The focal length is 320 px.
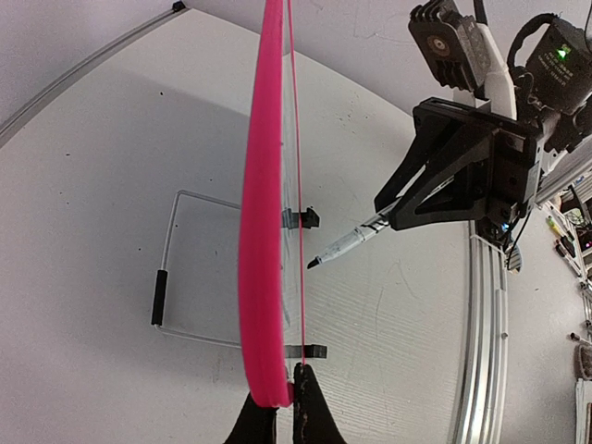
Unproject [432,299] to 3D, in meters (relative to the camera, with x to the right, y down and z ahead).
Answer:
(0.204, 0.117, 0.405)

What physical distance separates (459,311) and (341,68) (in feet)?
1.763

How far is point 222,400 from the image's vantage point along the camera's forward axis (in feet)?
0.851

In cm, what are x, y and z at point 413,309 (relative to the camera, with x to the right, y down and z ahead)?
(16.6, 12.4, 38.5)

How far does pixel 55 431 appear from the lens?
18.5 cm

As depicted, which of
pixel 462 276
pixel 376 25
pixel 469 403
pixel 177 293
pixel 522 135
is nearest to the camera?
pixel 522 135

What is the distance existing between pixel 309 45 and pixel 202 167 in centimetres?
41.9

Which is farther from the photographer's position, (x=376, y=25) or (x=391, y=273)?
(x=376, y=25)

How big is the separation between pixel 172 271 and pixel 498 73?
32.7 centimetres

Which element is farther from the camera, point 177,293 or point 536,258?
point 536,258

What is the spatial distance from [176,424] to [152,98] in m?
0.415

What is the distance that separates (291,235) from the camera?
1.237 feet

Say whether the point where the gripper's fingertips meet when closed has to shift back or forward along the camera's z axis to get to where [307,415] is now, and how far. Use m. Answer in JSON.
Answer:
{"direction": "back", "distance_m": 0.029}

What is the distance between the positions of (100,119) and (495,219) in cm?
45.7

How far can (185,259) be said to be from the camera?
31.8 centimetres

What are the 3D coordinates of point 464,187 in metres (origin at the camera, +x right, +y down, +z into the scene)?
(0.118, -0.020, 0.189)

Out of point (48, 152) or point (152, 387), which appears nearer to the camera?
point (152, 387)

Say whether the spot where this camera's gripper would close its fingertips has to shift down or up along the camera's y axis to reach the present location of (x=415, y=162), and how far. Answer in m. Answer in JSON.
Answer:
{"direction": "up", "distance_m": 0.086}

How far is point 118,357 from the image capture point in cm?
24.5

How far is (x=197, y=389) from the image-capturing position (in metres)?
0.257

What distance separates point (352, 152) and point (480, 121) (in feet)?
1.071

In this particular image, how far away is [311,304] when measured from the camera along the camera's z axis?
342 mm

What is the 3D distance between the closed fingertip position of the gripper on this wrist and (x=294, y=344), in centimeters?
23.3

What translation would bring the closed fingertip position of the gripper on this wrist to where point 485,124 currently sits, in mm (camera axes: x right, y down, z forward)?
(126, -111, 75)

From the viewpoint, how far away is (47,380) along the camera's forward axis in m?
0.205

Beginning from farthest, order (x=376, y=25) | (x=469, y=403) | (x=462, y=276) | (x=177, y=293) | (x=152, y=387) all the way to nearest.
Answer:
(x=376, y=25) > (x=462, y=276) > (x=469, y=403) > (x=177, y=293) > (x=152, y=387)

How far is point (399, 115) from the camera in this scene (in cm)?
61.5
